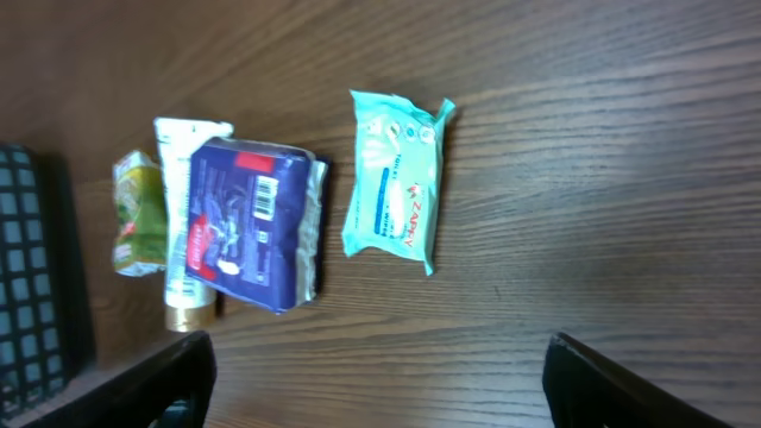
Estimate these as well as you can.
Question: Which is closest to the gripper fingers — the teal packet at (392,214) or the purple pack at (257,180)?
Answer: teal packet

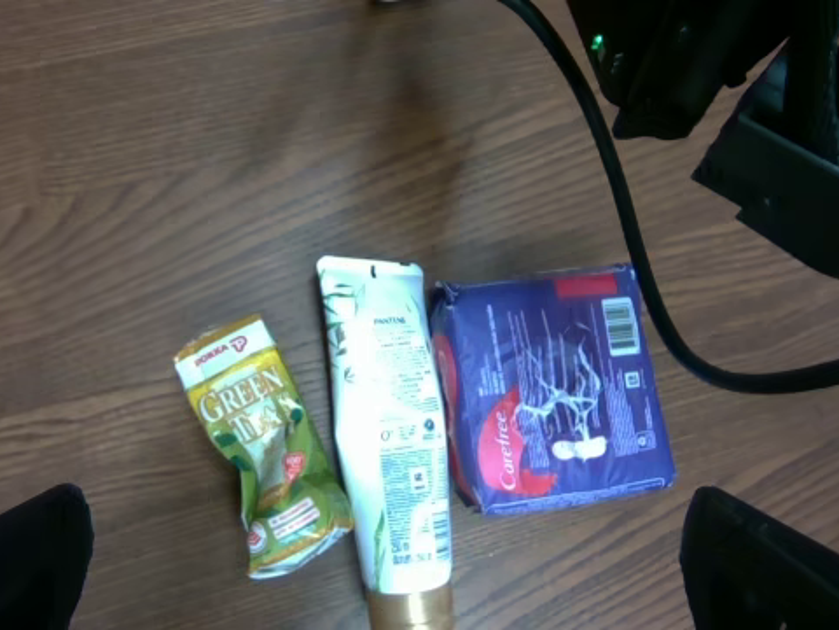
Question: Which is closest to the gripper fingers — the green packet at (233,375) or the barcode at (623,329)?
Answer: green packet

